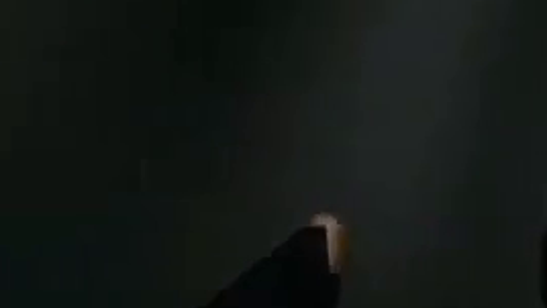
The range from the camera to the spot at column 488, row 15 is 25 cm.
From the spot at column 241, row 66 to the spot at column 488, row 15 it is 10 cm.
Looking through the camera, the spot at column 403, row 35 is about 25 cm away.
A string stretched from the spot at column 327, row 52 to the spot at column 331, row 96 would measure 2 cm.
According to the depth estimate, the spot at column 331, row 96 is 25 cm from the camera.
